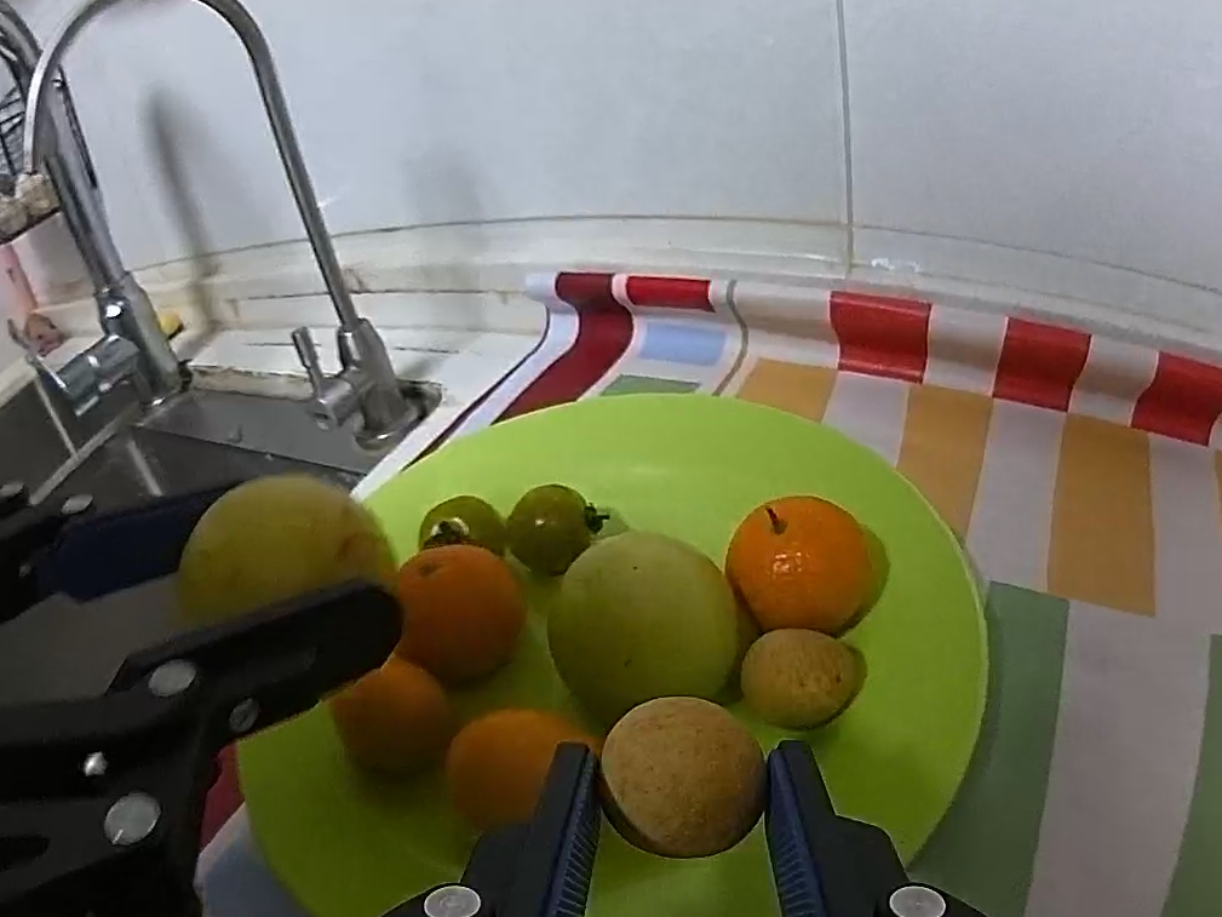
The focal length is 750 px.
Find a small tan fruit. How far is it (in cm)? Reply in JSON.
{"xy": [799, 677], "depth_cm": 17.9}
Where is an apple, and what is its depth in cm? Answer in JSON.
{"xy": [642, 626], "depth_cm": 17.7}
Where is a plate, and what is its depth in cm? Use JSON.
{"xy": [927, 699], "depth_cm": 17.9}
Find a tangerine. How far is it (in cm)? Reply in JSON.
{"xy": [799, 566], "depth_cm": 19.3}
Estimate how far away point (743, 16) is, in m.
0.24
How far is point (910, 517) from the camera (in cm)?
22.3
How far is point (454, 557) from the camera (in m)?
0.21
